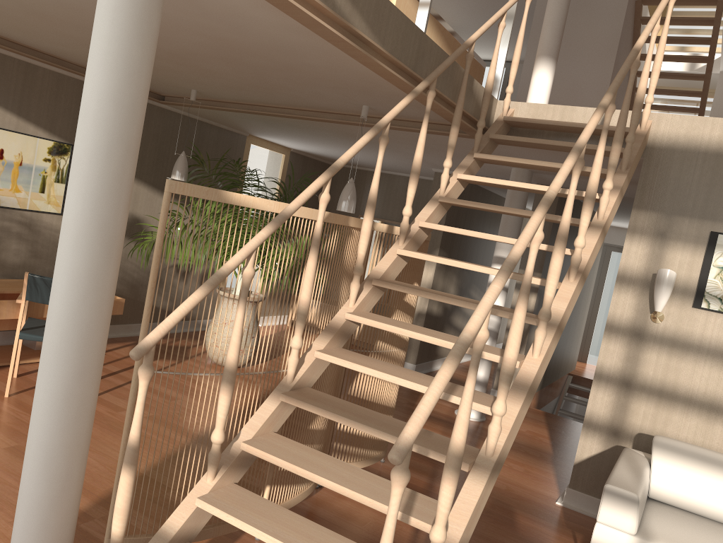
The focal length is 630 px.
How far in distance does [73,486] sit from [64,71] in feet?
14.1

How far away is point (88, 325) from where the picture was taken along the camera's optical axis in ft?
6.82

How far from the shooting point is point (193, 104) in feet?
19.4

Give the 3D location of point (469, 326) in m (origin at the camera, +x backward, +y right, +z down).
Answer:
(-1.81, 0.31, 0.16)

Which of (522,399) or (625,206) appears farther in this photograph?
(625,206)

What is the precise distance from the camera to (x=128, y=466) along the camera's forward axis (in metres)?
2.02

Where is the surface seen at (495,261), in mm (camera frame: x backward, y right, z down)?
(-5893, 1259, -90)

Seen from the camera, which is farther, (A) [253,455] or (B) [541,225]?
(A) [253,455]

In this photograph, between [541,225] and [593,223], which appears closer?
[541,225]

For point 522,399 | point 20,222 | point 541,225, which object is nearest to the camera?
point 541,225

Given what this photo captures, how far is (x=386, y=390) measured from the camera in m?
4.05

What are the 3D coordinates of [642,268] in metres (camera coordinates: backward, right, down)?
(-4.12, 1.85, -0.02)

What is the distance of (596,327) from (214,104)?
7.77 meters

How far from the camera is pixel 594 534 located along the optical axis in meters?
3.17

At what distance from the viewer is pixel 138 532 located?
116 inches

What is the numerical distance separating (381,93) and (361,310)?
168 cm

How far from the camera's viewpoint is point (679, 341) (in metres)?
4.00

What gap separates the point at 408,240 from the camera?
11.4ft

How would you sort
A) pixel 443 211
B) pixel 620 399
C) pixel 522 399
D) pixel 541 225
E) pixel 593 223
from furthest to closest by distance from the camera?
pixel 620 399 > pixel 443 211 > pixel 593 223 > pixel 522 399 > pixel 541 225

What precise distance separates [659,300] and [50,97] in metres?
4.98

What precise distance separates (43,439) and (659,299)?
349cm

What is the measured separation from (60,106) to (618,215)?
6858mm

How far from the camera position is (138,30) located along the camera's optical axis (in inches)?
79.1
